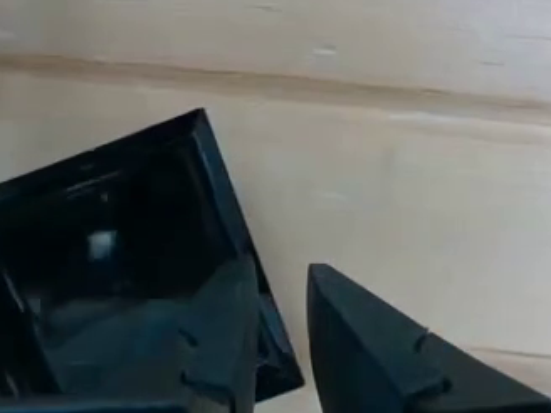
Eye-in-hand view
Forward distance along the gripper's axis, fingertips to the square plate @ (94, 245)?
0.010 m
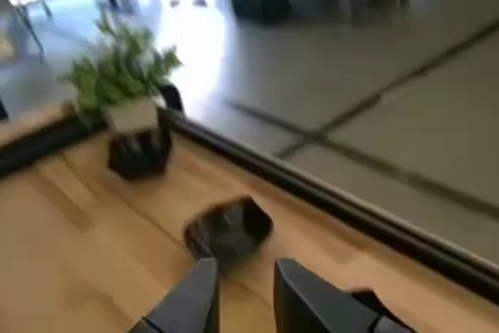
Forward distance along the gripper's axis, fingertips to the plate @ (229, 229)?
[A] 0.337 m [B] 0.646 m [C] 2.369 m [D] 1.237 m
A
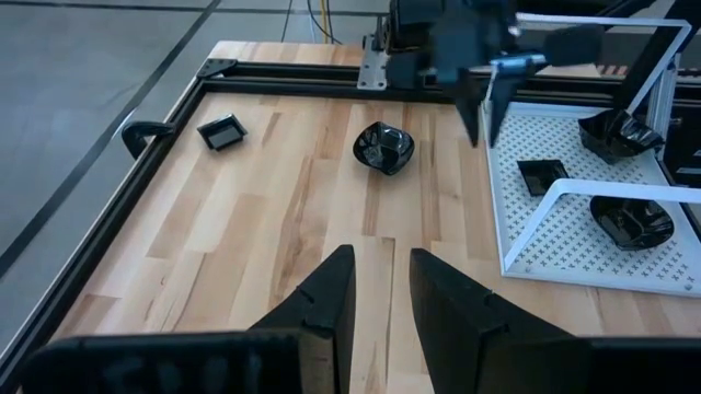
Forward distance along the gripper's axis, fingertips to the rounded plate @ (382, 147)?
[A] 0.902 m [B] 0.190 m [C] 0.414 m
C
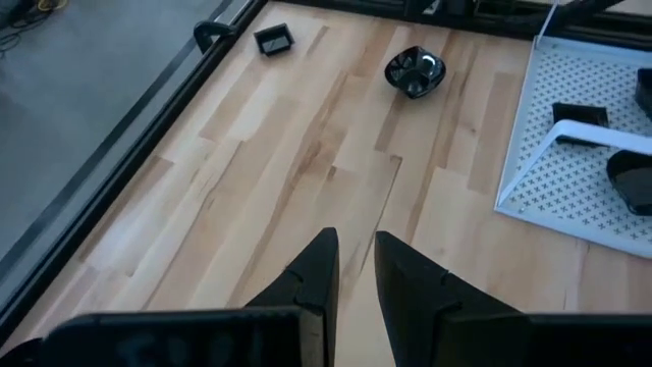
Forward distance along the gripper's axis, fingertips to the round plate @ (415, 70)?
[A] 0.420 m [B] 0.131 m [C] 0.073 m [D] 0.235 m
A
